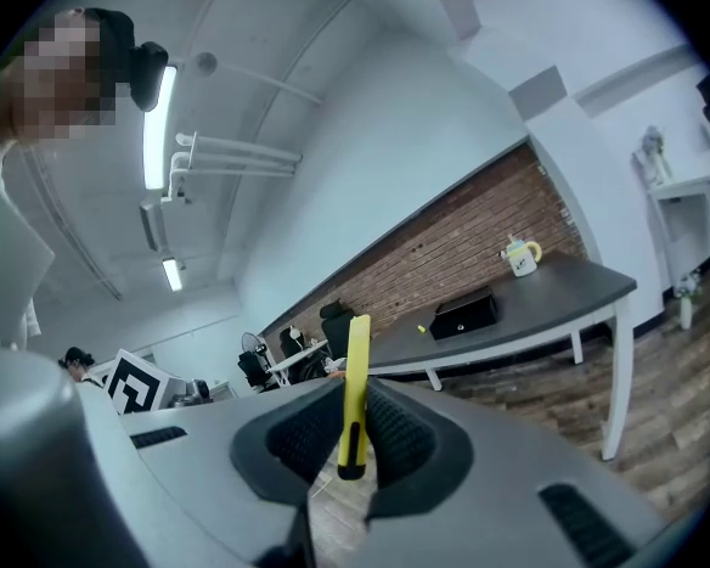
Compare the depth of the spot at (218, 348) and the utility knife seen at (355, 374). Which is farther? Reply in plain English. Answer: The spot at (218, 348) lies farther out.
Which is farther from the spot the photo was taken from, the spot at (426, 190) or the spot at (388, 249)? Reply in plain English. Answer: I think the spot at (388, 249).
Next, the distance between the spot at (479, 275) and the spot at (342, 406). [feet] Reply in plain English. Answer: The distance is about 4.6 feet.
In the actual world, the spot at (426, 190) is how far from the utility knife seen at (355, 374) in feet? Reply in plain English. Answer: Just about 4.5 feet.
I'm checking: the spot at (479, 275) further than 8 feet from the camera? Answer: No
